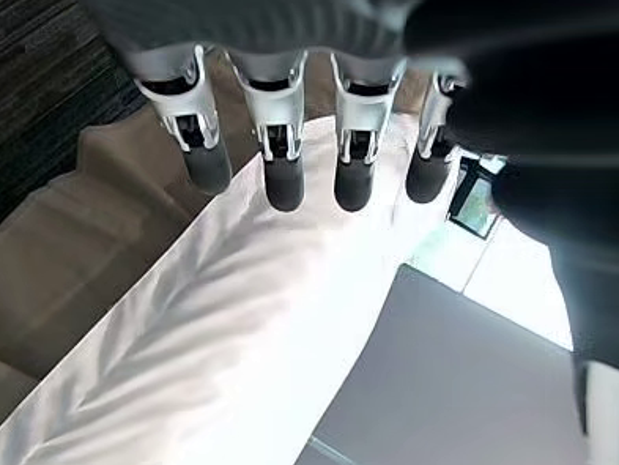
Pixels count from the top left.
How far does the camera sit from the spot at pixel (539, 207)?
approx. 2.4in
Estimate the camera's range to the spot at pixel (82, 96).
approx. 31.9in
Give the depth of the spot at pixel (611, 396) relative to the camera.
approx. 2.7in
